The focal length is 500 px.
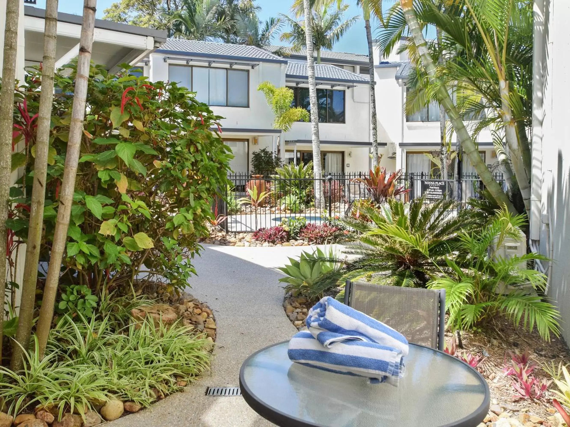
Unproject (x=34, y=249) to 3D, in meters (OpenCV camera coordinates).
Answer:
(-1.57, 0.22, 3.12)

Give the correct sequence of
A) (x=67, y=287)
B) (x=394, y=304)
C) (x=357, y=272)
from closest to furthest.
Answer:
(x=394, y=304), (x=67, y=287), (x=357, y=272)

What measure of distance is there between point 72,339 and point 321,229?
7.71 metres

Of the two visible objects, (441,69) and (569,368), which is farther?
(441,69)

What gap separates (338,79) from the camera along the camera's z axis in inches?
944

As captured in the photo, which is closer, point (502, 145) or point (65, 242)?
point (65, 242)

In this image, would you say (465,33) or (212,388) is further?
(465,33)

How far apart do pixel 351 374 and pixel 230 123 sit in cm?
2061

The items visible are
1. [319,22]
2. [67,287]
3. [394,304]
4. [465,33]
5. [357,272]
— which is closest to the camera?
[394,304]

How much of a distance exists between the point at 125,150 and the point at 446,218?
3.42m

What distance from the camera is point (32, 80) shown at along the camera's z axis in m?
3.84

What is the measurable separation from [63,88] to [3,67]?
2.26 ft

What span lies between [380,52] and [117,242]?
64.3 ft

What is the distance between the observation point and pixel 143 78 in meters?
3.97

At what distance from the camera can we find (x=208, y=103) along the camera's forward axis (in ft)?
68.6

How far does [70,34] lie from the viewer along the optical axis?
6889 mm

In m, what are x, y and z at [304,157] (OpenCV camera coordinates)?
(0.99, -2.80, 25.23)

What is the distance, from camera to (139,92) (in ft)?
12.5

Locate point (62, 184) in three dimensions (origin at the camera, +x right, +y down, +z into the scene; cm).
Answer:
(-143, -18, 320)

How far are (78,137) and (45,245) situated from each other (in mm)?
1224

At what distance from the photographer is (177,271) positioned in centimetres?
457

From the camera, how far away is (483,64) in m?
6.67

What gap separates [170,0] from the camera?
35.1 metres
